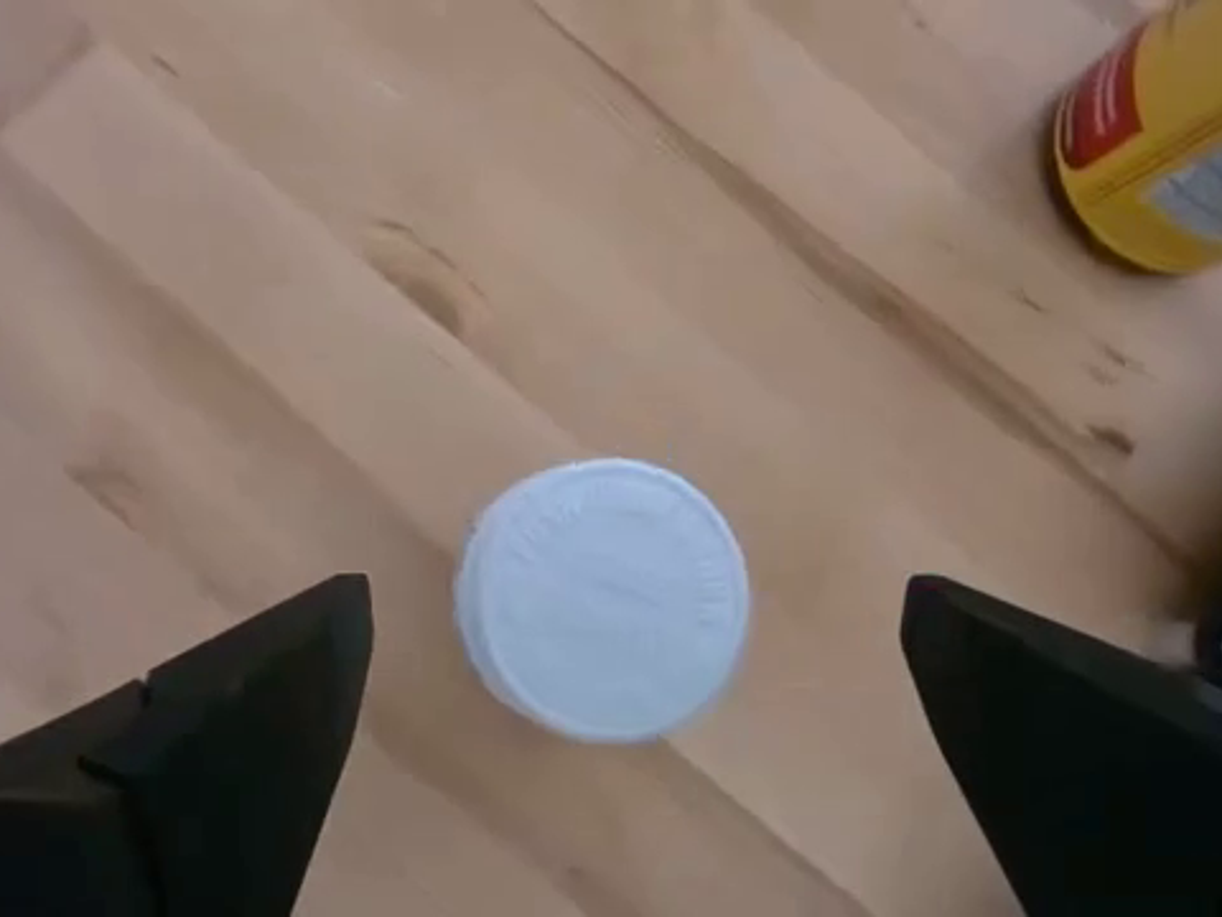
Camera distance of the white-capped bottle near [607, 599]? 12.5 centimeters.
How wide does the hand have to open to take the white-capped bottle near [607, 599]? 4.7 centimeters.
